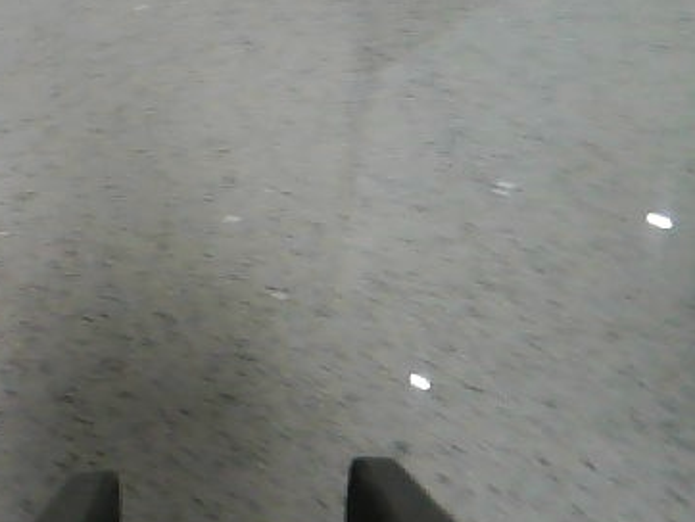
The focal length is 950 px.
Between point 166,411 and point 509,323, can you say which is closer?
point 166,411

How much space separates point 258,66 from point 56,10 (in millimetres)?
96

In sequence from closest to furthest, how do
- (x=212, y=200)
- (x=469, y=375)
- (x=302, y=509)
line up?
(x=302, y=509), (x=469, y=375), (x=212, y=200)

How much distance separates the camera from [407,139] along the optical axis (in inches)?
15.38

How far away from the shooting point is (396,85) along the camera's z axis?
408 millimetres

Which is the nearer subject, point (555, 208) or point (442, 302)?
point (442, 302)

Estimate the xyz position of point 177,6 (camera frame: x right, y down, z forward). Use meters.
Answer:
(-0.076, -0.114, 0.424)

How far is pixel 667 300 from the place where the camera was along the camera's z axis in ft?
1.169

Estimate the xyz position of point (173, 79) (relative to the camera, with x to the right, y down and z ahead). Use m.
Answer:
(-0.073, -0.077, 0.398)

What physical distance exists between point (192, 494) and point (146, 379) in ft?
0.144

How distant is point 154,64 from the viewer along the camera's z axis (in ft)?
1.319

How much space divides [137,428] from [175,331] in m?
0.039

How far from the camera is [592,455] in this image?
0.315 metres

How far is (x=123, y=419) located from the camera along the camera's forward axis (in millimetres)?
302

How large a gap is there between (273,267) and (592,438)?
0.121m

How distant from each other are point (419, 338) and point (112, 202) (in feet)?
0.413

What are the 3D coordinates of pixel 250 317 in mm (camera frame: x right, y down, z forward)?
(-34, 20, 331)

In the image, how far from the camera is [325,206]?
365 millimetres

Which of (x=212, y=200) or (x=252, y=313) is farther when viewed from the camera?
(x=212, y=200)

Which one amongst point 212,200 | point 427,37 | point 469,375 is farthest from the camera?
point 427,37

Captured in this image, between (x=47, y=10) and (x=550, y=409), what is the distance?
0.893 feet

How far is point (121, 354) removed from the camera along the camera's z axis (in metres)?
0.316

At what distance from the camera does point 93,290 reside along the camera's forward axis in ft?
1.084
